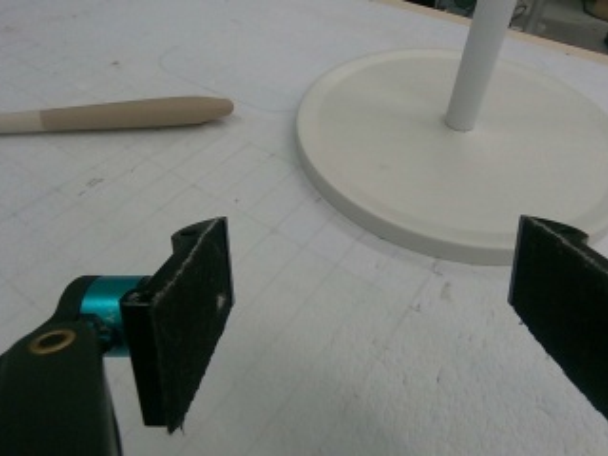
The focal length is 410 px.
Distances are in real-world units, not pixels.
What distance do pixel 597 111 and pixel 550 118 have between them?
0.039 metres

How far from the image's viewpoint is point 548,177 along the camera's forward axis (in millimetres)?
221

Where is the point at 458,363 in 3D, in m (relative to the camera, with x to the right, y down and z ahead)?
(0.063, 0.055, 0.164)

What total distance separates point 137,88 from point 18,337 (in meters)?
0.200

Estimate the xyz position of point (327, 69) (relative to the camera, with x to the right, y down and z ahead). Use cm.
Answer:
(1.9, -12.7, 32.8)

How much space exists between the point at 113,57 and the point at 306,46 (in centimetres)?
16.0

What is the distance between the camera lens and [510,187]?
216mm

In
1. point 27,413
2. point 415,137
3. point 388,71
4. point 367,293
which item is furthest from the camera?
point 388,71

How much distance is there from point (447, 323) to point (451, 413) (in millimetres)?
38

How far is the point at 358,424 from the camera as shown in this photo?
5.91 inches

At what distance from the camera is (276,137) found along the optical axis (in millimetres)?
268

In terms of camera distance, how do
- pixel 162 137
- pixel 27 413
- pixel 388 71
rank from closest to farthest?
1. pixel 27 413
2. pixel 162 137
3. pixel 388 71

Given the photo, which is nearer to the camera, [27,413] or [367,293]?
[27,413]

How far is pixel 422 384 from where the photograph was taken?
0.159m

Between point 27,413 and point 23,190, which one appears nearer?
point 27,413

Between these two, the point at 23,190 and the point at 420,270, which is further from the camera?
the point at 23,190

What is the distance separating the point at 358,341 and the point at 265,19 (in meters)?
0.339

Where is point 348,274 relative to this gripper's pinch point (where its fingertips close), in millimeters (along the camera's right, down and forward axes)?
(6, 16, 83)

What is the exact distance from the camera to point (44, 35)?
37.5 cm

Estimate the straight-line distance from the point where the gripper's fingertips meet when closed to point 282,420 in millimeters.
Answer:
79

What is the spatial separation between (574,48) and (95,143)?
399mm

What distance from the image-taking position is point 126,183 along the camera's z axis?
0.788ft

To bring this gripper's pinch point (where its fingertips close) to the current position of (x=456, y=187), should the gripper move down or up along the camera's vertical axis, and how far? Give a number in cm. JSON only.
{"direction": "up", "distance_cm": 2.8}

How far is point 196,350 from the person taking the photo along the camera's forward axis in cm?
8.0

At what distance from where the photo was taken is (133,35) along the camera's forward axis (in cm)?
37.3

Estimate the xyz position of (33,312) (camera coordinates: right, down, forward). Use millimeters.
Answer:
(-117, 37, 185)

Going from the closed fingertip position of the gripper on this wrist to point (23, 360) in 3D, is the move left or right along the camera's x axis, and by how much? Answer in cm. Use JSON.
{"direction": "left", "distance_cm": 5.5}
